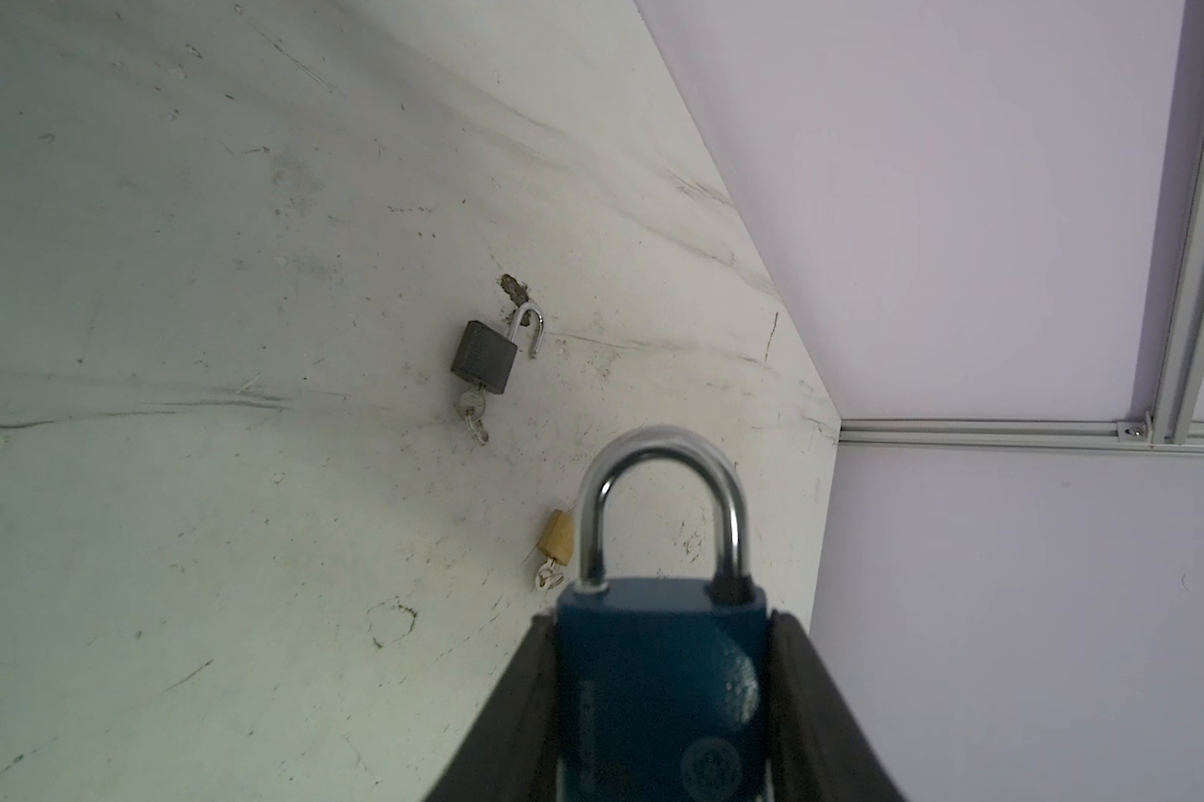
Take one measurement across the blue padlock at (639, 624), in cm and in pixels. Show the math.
Real span ≈ 3.5 cm
Endpoints: (556, 624), (767, 624)
Apparent span = 767 - 556 = 211 px
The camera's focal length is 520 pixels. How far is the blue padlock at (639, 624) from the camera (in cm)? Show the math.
Depth = focal length · real span / apparent span = 520 · 3.5 / 211 = 8.6 cm
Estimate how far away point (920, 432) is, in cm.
78.7
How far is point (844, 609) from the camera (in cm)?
72.8
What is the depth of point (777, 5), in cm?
42.1
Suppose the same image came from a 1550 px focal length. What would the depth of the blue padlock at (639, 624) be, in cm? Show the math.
Depth = focal length · real span / apparent span = 1550 · 3.5 / 211 = 25.7 cm
